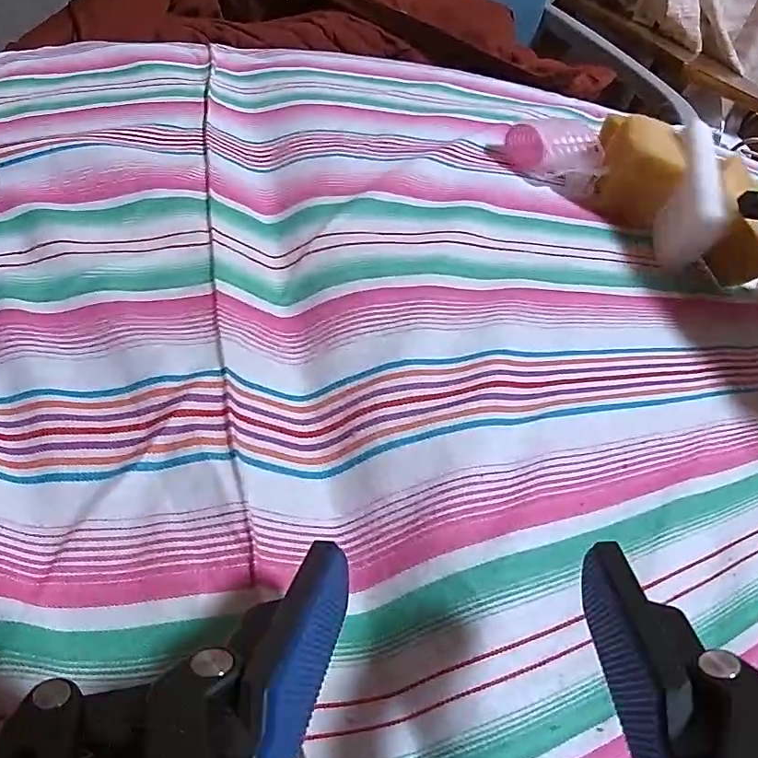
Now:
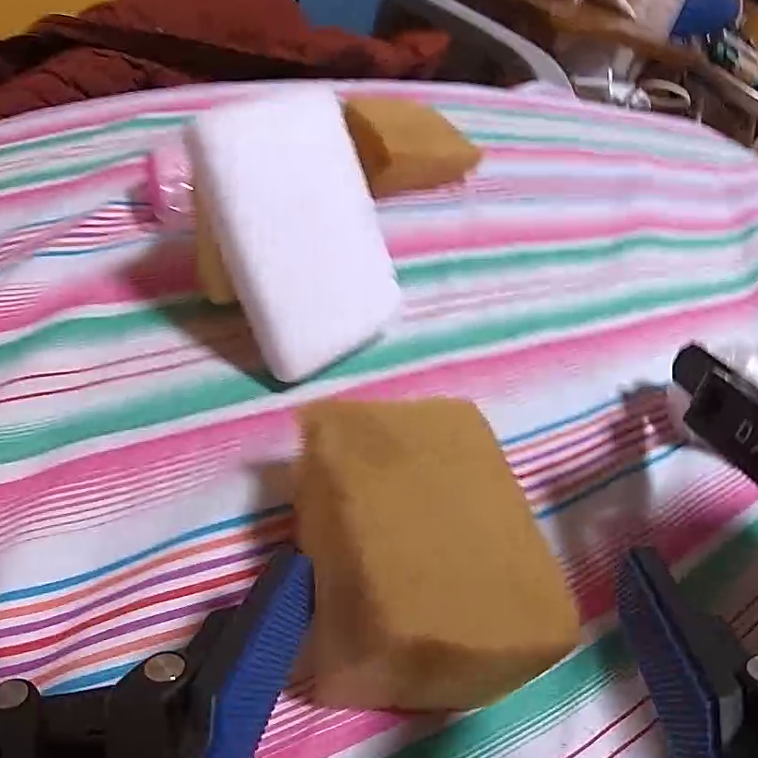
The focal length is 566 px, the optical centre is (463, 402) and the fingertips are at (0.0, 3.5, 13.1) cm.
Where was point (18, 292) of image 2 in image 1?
[420, 178]
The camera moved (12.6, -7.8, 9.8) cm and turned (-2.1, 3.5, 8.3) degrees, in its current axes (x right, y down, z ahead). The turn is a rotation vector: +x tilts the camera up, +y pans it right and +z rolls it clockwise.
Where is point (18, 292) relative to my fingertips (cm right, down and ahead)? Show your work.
Match in image 1: (420, 178)
Lens distortion: too large to triangulate
Depth ~ 17.7 cm
Right of the camera ~ -18.3 cm
Down from the camera ~ -4.5 cm
From the fingertips = (right, down, depth) - fingertips = (-18.3, -4.5, 17.7) - (0.0, 3.5, 13.1) = (-18.3, -8.0, 4.6) cm
Is that point where the fingertips would close? no
